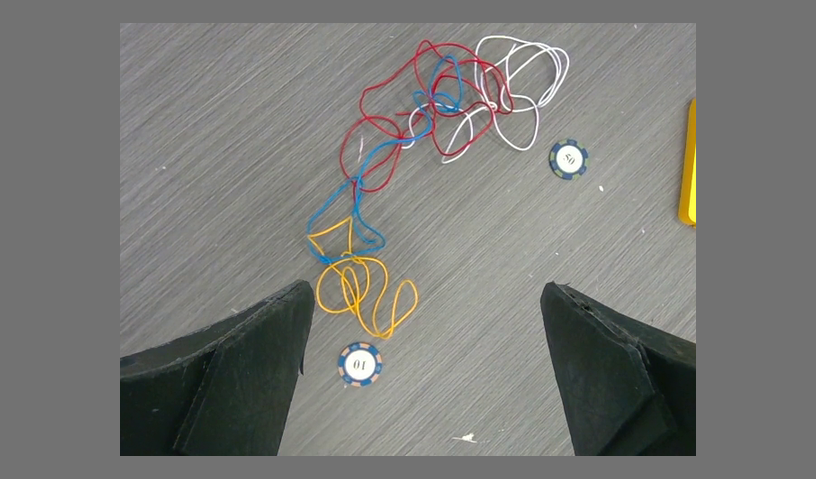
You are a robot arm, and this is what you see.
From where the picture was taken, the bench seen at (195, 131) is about 36.9 centimetres away.
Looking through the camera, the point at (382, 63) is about 37.5 centimetres away.
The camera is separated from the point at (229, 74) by 37.1 centimetres.
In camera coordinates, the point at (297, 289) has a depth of 13.5 centimetres.
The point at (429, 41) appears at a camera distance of 37.3 centimetres.
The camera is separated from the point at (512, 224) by 37.5 centimetres.
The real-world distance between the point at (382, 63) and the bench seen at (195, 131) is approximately 18.3 centimetres.
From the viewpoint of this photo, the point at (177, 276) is 36.6 centimetres away.
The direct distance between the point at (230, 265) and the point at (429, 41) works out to 28.1 centimetres.
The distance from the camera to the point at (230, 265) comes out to 36.7 centimetres.
